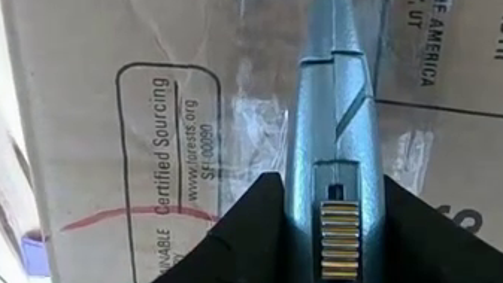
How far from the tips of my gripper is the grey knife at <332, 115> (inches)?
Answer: 1.2 inches
